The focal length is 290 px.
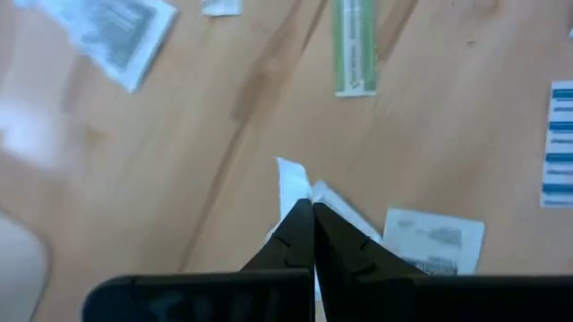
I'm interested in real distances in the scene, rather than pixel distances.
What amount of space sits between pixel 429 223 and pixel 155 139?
0.17 meters

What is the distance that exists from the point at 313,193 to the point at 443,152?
7.3 centimetres

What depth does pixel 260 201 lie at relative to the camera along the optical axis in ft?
0.56

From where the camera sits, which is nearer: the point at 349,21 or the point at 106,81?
the point at 349,21

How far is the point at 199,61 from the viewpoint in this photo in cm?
16.9

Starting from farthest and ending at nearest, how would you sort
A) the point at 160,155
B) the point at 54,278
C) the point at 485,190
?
the point at 54,278
the point at 160,155
the point at 485,190

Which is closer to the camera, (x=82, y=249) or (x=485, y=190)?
(x=485, y=190)

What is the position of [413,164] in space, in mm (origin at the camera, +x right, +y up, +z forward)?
(67, 0, 156)

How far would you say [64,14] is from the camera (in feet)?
0.58

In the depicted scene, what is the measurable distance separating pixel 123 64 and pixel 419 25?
0.562 feet

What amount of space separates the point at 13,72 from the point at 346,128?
0.717ft

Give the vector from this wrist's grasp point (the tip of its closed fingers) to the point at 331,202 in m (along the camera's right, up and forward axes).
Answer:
(0.014, -0.003, 0.055)

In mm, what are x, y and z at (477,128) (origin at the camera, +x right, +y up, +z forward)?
(98, 18, 150)

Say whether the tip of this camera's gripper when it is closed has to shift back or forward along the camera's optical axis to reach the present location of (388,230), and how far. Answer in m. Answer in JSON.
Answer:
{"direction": "forward", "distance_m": 0.052}

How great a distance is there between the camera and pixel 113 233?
189mm

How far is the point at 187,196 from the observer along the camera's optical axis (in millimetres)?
178

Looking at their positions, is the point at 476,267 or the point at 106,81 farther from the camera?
the point at 106,81

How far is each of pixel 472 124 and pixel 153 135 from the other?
18.1cm

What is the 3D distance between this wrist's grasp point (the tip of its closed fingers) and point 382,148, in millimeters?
69

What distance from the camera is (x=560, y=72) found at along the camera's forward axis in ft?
0.47

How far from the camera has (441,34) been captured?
0.15 m

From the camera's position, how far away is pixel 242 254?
17.6 centimetres

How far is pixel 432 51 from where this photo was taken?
0.15m

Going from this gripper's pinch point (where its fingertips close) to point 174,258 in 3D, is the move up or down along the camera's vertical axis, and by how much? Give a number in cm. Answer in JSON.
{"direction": "down", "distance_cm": 4.1}

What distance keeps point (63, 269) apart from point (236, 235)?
0.423ft

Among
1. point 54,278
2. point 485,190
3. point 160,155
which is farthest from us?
point 54,278

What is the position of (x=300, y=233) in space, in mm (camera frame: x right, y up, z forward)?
(3, -19, 79)
